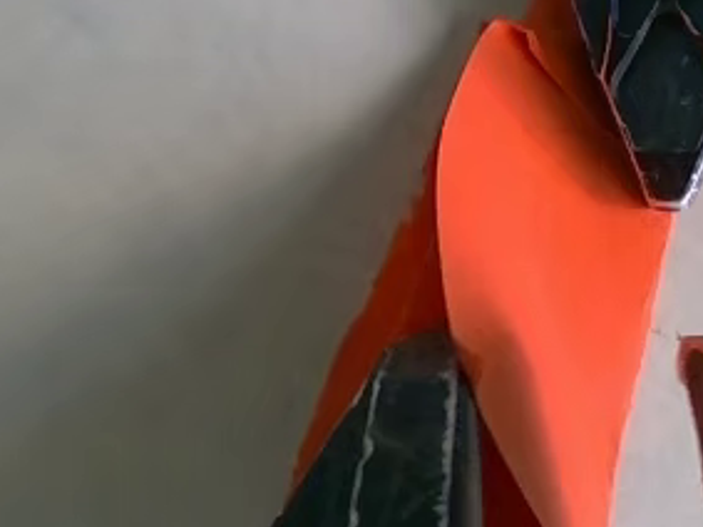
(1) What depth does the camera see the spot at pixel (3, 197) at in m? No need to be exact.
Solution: 0.09 m
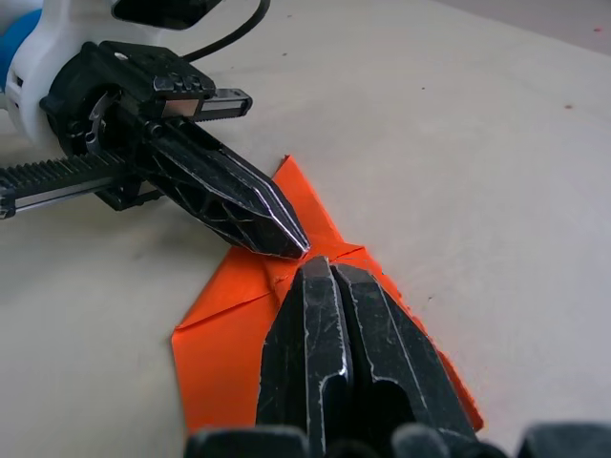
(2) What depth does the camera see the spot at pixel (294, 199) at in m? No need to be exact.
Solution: 0.16 m
